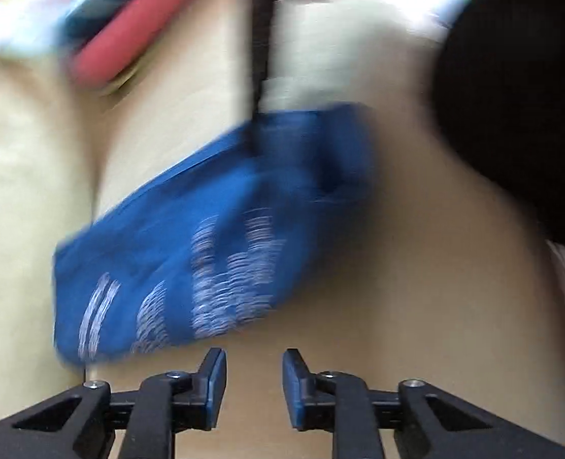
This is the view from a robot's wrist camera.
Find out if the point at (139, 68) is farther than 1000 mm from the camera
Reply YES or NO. NO
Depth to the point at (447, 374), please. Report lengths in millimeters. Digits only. 162
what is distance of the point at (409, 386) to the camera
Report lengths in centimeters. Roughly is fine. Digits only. 9
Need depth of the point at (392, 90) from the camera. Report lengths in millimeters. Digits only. 248
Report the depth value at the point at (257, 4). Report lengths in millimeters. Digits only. 153
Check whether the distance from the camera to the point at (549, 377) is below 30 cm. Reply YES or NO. YES
